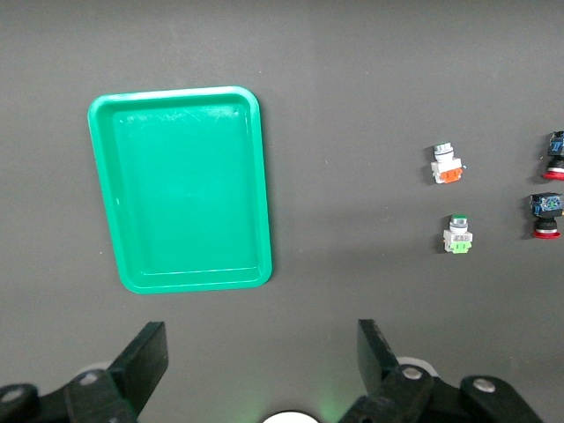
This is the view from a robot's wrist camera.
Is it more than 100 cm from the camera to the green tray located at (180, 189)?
no
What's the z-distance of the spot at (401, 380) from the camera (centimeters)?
Maybe 10 cm.
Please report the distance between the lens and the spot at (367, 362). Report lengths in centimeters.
Its depth is about 13 cm.
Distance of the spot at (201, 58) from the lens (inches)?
Roughly 21 in from the viewpoint.
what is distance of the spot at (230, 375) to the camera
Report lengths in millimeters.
Approximately 671 mm.
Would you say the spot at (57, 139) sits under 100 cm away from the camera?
yes
